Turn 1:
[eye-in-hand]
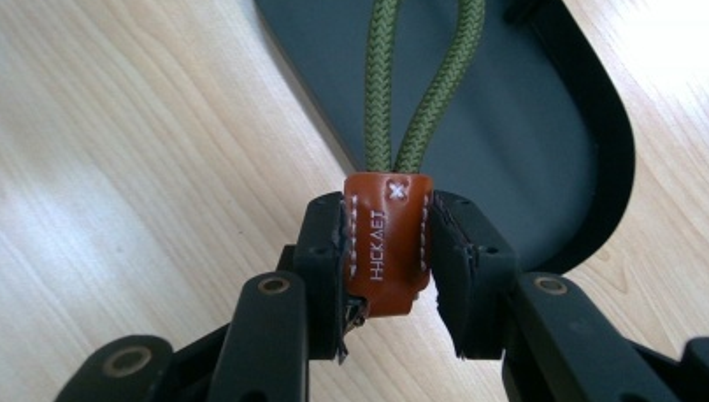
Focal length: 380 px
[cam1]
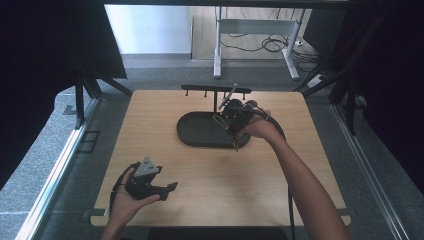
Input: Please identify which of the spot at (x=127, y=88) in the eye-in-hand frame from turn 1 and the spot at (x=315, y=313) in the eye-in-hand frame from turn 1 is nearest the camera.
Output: In the comparison between the spot at (x=127, y=88) in the eye-in-hand frame from turn 1 and the spot at (x=315, y=313) in the eye-in-hand frame from turn 1, the closer to the camera is the spot at (x=315, y=313) in the eye-in-hand frame from turn 1.
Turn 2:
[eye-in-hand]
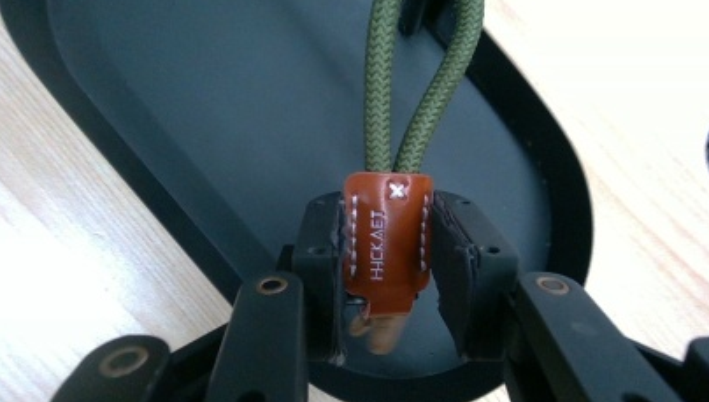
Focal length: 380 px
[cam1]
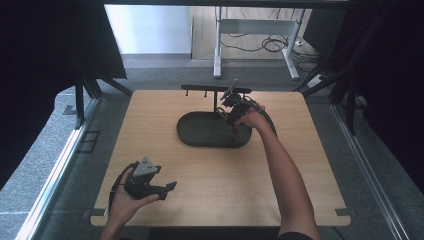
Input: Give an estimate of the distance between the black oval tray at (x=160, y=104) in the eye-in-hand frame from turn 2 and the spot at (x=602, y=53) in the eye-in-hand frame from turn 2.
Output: A string stretched from the black oval tray at (x=160, y=104) in the eye-in-hand frame from turn 2 to the spot at (x=602, y=53) in the eye-in-hand frame from turn 2 would measure 9 inches.
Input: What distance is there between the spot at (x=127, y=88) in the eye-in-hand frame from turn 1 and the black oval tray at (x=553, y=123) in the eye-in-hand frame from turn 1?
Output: A string stretched from the spot at (x=127, y=88) in the eye-in-hand frame from turn 1 to the black oval tray at (x=553, y=123) in the eye-in-hand frame from turn 1 would measure 11 inches.
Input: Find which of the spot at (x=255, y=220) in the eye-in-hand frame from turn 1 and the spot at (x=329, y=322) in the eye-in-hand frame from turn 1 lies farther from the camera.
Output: Depth comparison of the spot at (x=255, y=220) in the eye-in-hand frame from turn 1 and the spot at (x=329, y=322) in the eye-in-hand frame from turn 1: the farther is the spot at (x=255, y=220) in the eye-in-hand frame from turn 1.
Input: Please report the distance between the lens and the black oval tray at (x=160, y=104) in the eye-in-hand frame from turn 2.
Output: The distance from the camera to the black oval tray at (x=160, y=104) in the eye-in-hand frame from turn 2 is 7 inches.
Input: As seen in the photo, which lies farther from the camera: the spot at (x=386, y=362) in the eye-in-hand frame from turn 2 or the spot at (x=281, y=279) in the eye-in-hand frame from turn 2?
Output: From the camera's viewpoint, the farther of the spot at (x=386, y=362) in the eye-in-hand frame from turn 2 and the spot at (x=281, y=279) in the eye-in-hand frame from turn 2 is the spot at (x=386, y=362) in the eye-in-hand frame from turn 2.
